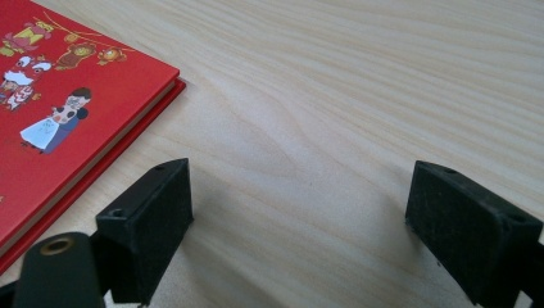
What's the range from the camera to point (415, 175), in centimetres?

Somewhere near 8.3 cm.

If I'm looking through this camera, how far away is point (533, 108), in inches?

It's 4.9 in away.

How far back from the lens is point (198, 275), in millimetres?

92 mm or so.

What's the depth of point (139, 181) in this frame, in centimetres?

It's roughly 7.2 cm from the lens.

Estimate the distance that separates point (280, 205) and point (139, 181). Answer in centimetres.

Around 5.0 cm, point to point.

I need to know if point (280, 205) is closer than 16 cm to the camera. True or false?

True.

